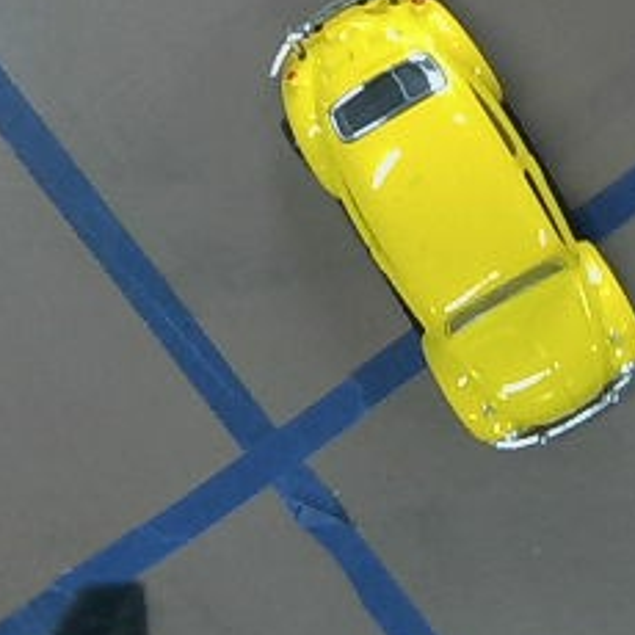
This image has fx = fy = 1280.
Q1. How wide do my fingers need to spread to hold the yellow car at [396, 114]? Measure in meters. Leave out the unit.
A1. 0.042

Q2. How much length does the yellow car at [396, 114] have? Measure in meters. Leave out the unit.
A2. 0.115

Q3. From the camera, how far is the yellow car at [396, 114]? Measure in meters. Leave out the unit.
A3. 0.277

